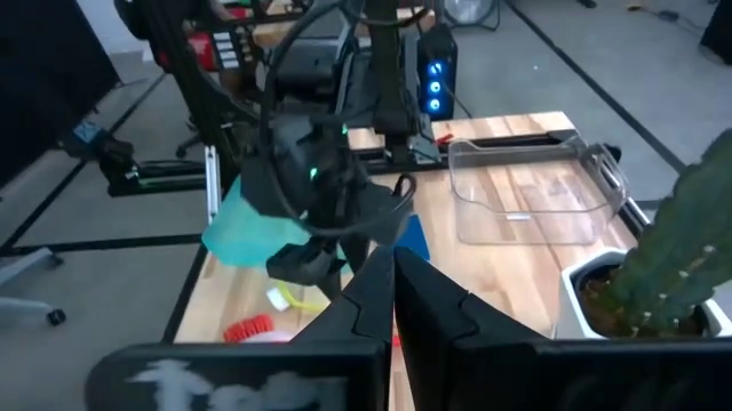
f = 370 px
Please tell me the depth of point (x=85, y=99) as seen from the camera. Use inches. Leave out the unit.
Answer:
121.2
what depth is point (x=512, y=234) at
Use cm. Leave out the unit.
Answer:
62.7
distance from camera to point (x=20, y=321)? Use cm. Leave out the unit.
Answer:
157.5
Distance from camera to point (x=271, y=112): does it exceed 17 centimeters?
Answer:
yes
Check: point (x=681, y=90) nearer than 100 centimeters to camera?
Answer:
no
